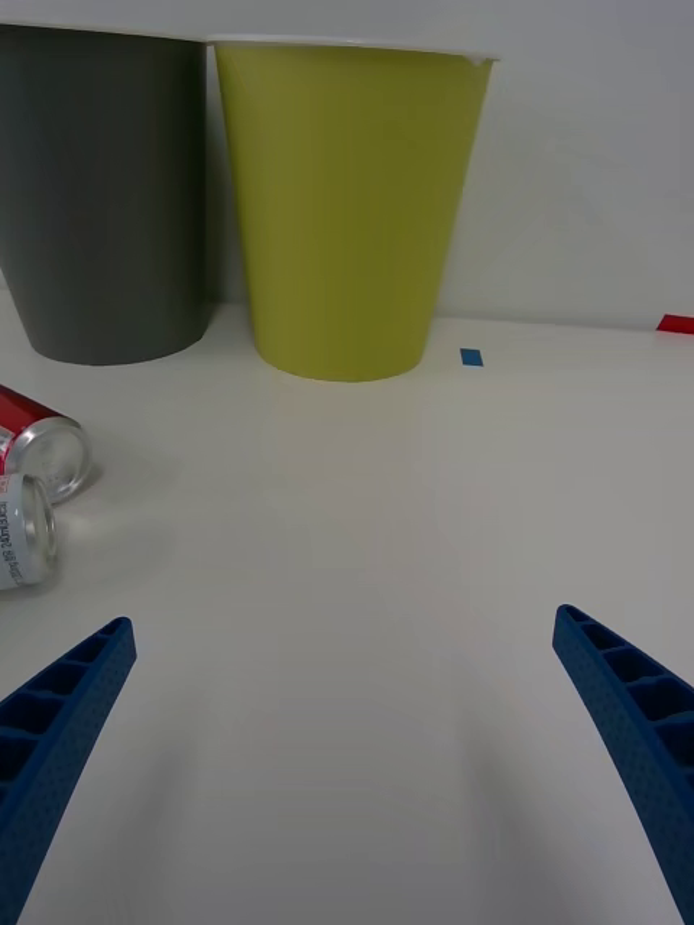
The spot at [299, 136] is 17.8 cm above the table.
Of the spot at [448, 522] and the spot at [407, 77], the spot at [448, 522] is lower.
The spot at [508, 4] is 26.6 cm above the table.
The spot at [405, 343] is 3.0 cm above the table.
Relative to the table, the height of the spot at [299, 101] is 19.7 cm.
